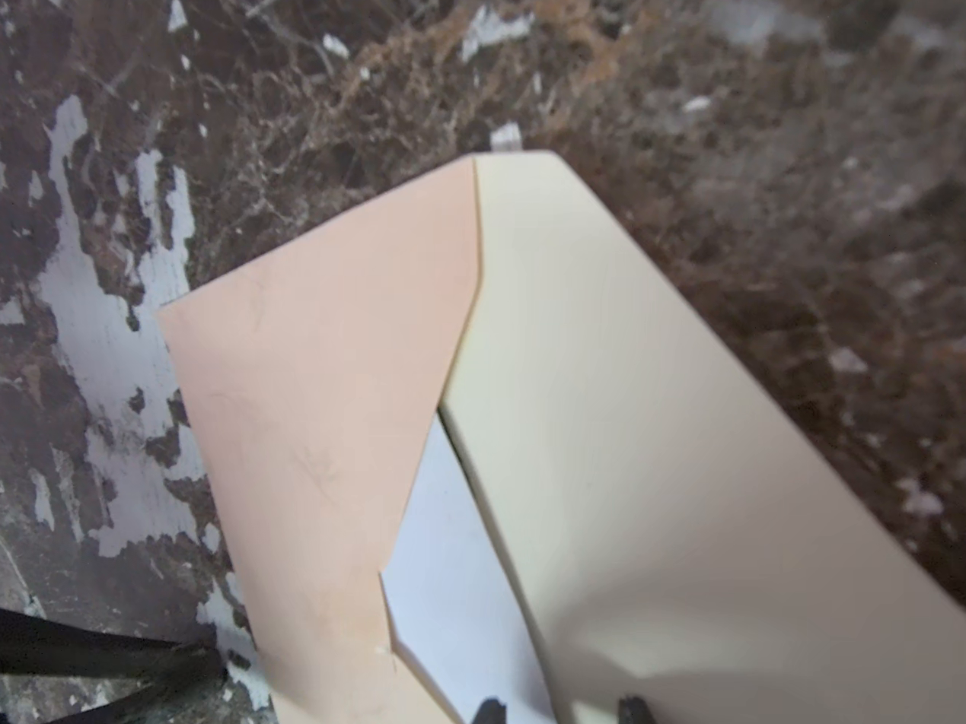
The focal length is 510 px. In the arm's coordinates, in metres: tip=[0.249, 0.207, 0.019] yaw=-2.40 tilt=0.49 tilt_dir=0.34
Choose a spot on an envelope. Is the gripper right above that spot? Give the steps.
Envelope: at (718, 589)
Spot straight below the gripper: (570, 657)
Offset right in the picture: about 0.026 m
Offset up in the picture: about 0.021 m
Picture right, in the arm's axes = (cos(yaw), sin(yaw)) = (cos(-2.40), sin(-2.40)) = (-0.737, -0.675)
Picture up, in the arm's axes = (-sin(yaw), cos(yaw)) = (0.675, -0.737)
Move = offset right * picture right + offset up * picture up = 0.026 * (-0.737, -0.675) + 0.021 * (0.675, -0.737) = (-0.005, -0.033) m
Target = tip + move = (0.249, 0.207) + (-0.005, -0.033) = (0.244, 0.174) m
Length of the move = sqrt((-0.005)^2 + (-0.033)^2) = 0.033 m
Lined up (within 0.02 m)? 0.033 >= 0.02, so no
